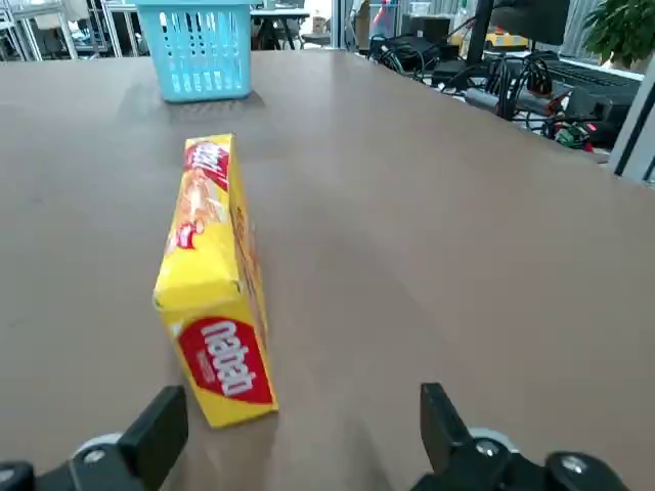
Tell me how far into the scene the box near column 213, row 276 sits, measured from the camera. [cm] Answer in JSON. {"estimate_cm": 16.1}
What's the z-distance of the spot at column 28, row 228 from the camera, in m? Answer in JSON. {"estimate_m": 0.373}
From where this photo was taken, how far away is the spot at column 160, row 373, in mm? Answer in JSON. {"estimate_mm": 235}
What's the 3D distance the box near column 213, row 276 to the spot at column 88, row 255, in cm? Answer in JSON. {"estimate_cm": 23.7}
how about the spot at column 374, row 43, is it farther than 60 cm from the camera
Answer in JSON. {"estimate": true}
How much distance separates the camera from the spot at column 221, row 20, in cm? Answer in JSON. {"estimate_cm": 70.5}
